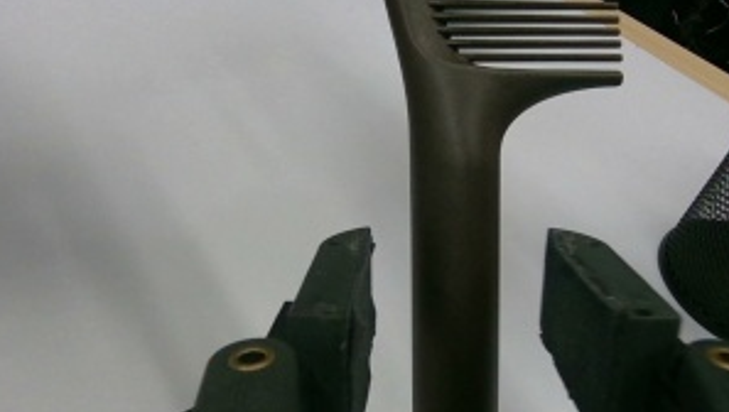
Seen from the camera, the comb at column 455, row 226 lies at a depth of 0.089 meters.
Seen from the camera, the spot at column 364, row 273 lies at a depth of 0.088 meters.
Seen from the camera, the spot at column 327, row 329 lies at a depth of 0.072 meters.
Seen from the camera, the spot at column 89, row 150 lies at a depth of 0.266 meters.
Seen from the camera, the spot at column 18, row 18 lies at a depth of 0.345 meters.
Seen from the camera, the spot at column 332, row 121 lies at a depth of 0.304 meters.
